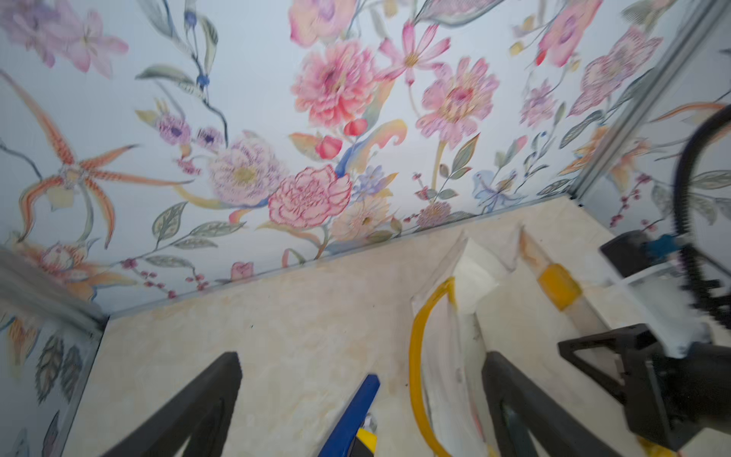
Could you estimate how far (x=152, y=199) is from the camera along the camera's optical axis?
0.38 meters

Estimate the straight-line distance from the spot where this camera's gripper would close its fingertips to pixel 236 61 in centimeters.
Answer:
34.3

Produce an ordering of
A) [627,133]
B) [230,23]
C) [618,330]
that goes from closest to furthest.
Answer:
[618,330], [230,23], [627,133]

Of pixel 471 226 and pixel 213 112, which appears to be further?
pixel 471 226

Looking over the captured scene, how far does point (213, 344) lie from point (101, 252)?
222 mm

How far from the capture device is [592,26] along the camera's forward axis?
1.418 ft

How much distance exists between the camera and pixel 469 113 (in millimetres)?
465

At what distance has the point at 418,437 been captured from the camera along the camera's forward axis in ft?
1.21

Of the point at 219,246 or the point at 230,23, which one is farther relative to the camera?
the point at 219,246

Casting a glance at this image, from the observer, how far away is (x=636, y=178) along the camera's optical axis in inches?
24.76

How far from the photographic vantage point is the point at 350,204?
514 millimetres

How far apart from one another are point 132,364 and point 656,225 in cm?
112.1

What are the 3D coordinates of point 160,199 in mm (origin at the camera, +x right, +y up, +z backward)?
(-301, 32, -384)

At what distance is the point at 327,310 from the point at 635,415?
0.41 meters

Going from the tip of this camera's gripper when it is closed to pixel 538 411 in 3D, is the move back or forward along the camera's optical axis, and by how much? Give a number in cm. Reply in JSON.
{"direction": "back", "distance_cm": 2.8}

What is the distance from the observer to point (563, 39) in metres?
0.43

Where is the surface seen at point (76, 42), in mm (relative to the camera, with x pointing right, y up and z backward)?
(-281, 166, -252)

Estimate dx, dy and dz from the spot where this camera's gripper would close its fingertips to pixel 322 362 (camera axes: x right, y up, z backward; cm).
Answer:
(-6.7, -17.1, -33.9)

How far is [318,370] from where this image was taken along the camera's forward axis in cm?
42.6

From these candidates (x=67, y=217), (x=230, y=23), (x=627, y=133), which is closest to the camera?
(x=230, y=23)

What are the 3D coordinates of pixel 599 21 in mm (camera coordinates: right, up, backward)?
(401, 317, -432)

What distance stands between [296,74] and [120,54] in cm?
18.1

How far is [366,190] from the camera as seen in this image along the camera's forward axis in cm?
50.3

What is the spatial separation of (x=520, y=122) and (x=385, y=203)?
31.4cm

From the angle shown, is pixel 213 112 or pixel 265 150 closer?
pixel 213 112

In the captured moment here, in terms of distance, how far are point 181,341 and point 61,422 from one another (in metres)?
0.20

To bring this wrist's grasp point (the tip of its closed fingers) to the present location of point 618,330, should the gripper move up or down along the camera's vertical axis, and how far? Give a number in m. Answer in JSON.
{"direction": "down", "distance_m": 0.045}
